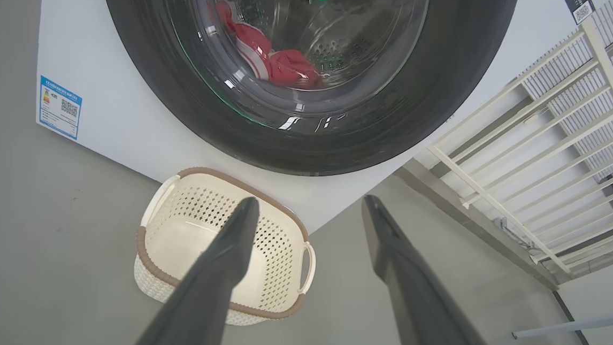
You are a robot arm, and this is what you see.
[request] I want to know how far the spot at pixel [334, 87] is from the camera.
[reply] About 46.1 cm
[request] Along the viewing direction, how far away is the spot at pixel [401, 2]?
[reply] About 35.9 cm
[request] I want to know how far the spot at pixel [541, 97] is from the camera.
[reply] About 135.5 cm
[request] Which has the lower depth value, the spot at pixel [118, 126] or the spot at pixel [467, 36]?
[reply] The spot at pixel [467, 36]
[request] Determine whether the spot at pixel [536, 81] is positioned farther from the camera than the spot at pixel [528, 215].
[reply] No
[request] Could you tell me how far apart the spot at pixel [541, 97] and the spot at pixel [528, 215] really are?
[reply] About 104.0 cm
